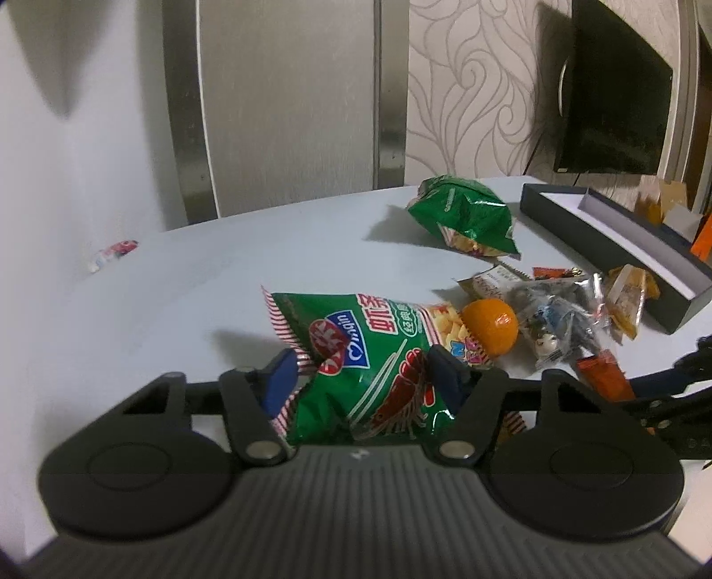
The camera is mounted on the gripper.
Prompt: What is the true 3D distance from point (x=492, y=107) to the green prawn cracker bag at (x=370, y=360)?
Response: Going straight from point (x=492, y=107) to the green prawn cracker bag at (x=370, y=360) covers 718 mm.

Prompt: Is the distance from the camera to point (x=250, y=67) smaller than the distance from the camera to the green prawn cracker bag at (x=370, y=360)?
Response: no

Prompt: the depth at point (x=315, y=169)?
Response: The estimated depth of point (x=315, y=169) from the camera is 526 mm.

Prompt: Give me the range from the camera to point (x=492, y=107).
Response: In this image, the depth of point (x=492, y=107) is roughly 640 mm.

Prompt: Check whether the distance from the camera to point (x=438, y=198) is below 500 mm.
Response: yes

